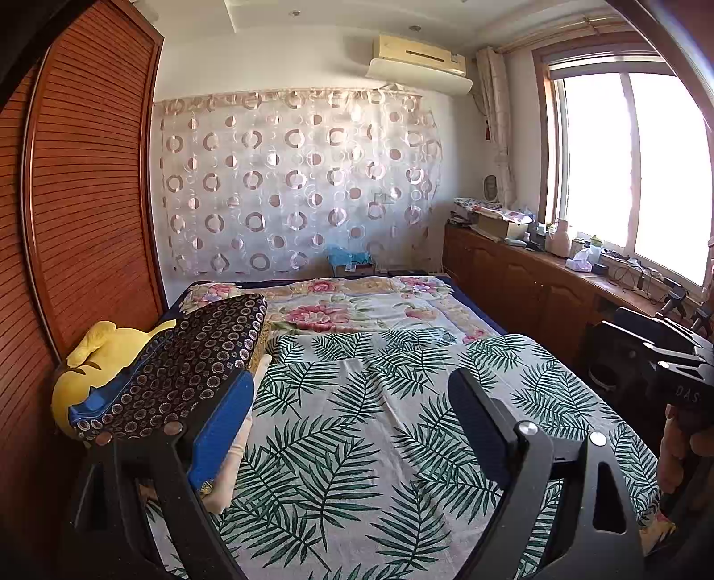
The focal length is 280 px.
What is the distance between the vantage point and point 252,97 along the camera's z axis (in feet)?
4.96

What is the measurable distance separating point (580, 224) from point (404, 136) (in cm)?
147.0

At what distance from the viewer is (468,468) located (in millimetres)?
250

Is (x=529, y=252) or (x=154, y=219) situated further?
(x=154, y=219)

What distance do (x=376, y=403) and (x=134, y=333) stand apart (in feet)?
2.18

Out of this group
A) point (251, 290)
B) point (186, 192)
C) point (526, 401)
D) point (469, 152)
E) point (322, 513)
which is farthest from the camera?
point (469, 152)

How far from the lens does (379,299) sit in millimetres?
1339

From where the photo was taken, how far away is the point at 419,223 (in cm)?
216.1

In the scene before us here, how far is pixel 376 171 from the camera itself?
193.6cm

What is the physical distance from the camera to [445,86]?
5.364 feet

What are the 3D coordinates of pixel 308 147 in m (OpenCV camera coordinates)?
(-0.301, -1.116, 1.767)

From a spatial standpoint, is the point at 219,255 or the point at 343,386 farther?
the point at 219,255

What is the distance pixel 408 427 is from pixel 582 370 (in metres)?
1.45

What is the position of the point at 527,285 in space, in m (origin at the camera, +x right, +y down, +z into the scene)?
(1.065, -0.091, 1.416)

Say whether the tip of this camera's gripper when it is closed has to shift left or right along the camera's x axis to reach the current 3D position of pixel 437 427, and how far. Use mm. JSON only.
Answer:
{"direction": "right", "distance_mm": 112}

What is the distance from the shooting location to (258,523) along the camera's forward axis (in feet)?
0.63

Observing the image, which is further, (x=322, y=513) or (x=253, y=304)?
(x=253, y=304)

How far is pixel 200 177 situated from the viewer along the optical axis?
166.3 centimetres

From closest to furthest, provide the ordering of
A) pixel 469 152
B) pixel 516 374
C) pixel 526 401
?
pixel 526 401 → pixel 516 374 → pixel 469 152

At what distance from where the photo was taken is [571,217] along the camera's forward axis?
1389 mm

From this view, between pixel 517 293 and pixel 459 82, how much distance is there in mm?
1687

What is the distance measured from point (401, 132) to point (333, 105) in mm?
564

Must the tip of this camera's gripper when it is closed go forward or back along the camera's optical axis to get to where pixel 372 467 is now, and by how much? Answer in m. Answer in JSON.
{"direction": "forward", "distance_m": 0.135}

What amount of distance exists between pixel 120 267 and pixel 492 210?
2.10 m

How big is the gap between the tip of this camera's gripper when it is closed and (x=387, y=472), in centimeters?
20.3

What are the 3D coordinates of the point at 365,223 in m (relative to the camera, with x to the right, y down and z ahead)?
(0.117, -0.602, 2.086)

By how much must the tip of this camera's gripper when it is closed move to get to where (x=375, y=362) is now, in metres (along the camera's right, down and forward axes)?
(0.042, 0.066, 0.312)
